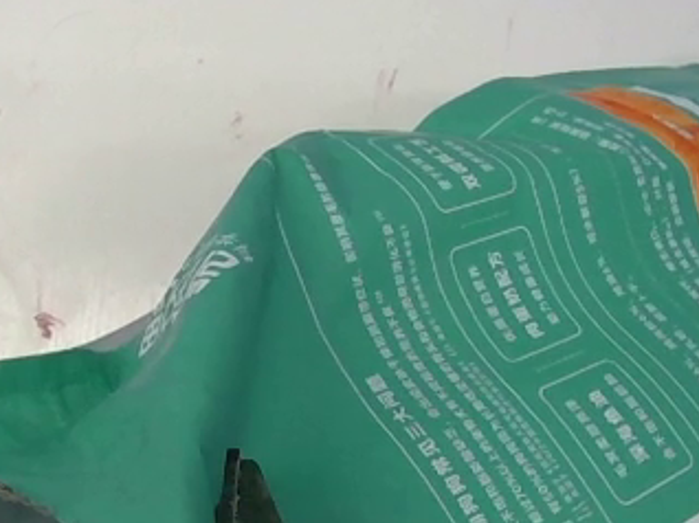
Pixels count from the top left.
In this picture, how far from the camera is point [302, 403]? Reply in plain English.
Answer:
About 18.1 centimeters from the camera.
nearer the camera? point [212, 394] or point [341, 110]
Reply in plain English.
Answer:
I'd say point [212, 394].
Determine whether point [693, 403] or point [458, 504] is closer to the camera. Reply in plain English.
Answer:
That would be point [458, 504].
